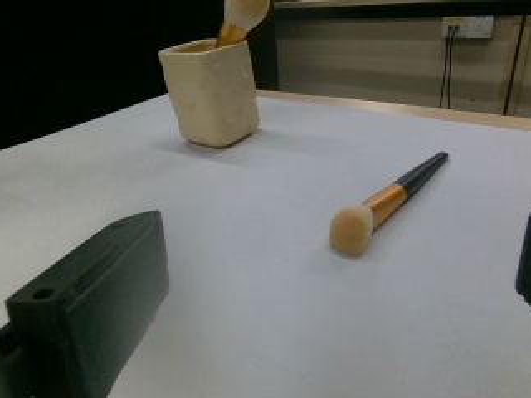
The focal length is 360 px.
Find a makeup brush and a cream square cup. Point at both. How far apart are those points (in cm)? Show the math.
Makeup brush: at (239, 19), depth ≈ 38.4 cm
Cream square cup: at (209, 92), depth ≈ 38.5 cm
Offset across the image ≈ 8.4 cm
Depth offset = 38.5 − 38.4 = 0.1 cm
Distance = √(offset across the image² + depth offset²) = √(8.4² + 0.1²) = 8.4 cm
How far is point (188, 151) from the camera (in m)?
0.425
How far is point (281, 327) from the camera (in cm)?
20.1
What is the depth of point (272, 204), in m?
0.310
